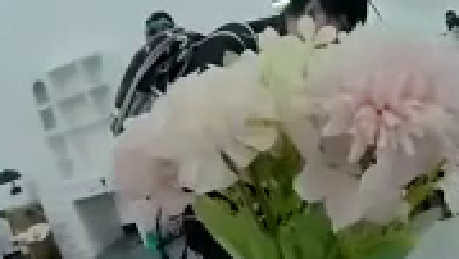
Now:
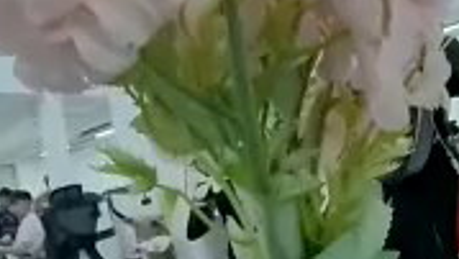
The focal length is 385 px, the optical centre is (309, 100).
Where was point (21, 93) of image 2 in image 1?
out of view
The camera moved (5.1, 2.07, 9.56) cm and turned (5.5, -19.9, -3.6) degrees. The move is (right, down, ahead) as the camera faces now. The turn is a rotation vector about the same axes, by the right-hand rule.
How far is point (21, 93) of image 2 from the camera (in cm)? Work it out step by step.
In image 1: out of view, so can't triangulate
Depth by eye ≈ 400.9 cm
